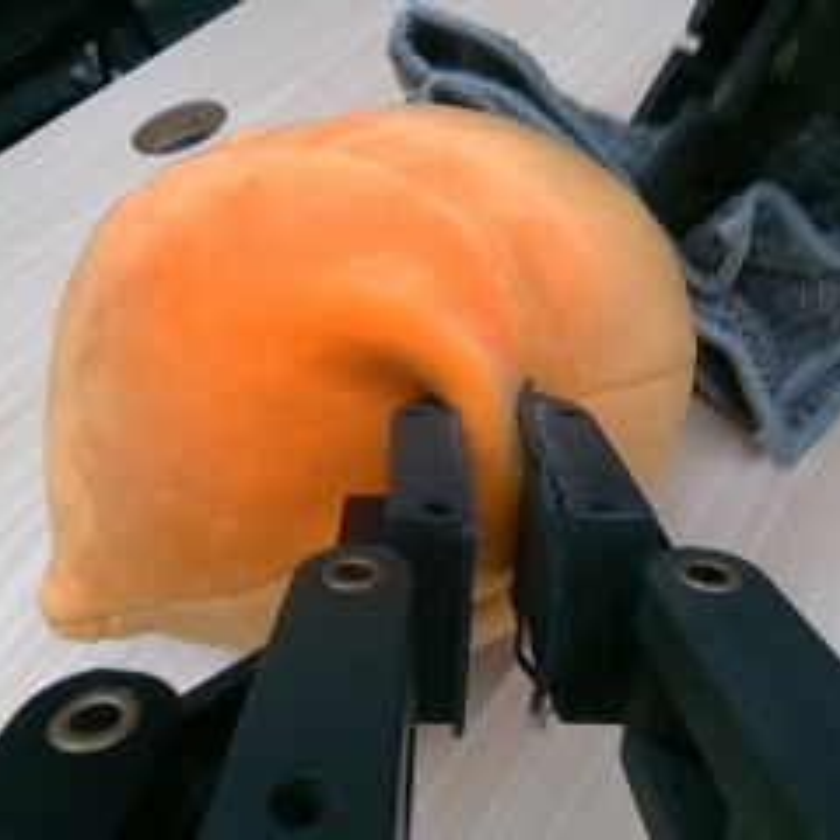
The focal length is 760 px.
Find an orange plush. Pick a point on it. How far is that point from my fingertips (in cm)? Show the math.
Where the fingertips would meet: at (485, 471), depth ≈ 11.4 cm
Orange plush: at (376, 257), depth ≈ 10.2 cm
Ahead = object depth - fingertip depth = 10.2 - 11.4 = -1.2 cm
Right of the fingertips ≈ -1.6 cm
Down from the fingertips ≈ -2.9 cm
Total distance = sqrt(ahead^2 + right^2 + down^2) = sqrt((-1.2)^2 + (-1.6)^2 + (-2.9)^2) = 3.5 cm
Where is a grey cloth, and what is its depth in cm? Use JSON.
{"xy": [831, 257], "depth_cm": 18.9}
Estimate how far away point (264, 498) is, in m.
0.111
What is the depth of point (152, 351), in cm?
10.9
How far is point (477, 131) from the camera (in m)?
0.123
